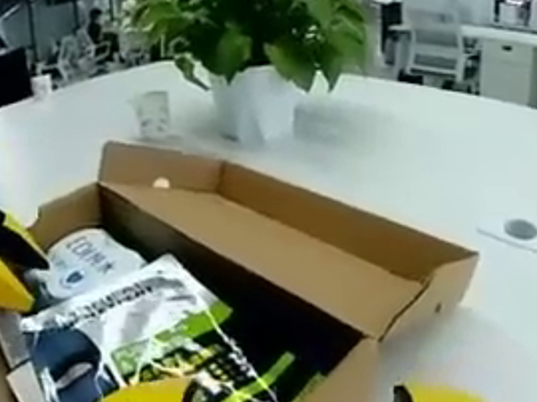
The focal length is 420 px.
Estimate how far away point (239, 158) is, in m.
0.63
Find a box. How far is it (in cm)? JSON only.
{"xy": [331, 273], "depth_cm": 30.3}
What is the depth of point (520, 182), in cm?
51.6
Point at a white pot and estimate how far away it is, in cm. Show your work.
Position in the image: (257, 104)
Opposite edges: (218, 113), (298, 97)
Apparent span = √((298 − 218)² + (113 − 97)²) = 82 px
Physical span ≈ 13.8 cm
Distance from the camera = focal length × physical span / apparent span = 420 × 13.8 / 82 = 70.7 cm
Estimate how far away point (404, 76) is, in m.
3.37
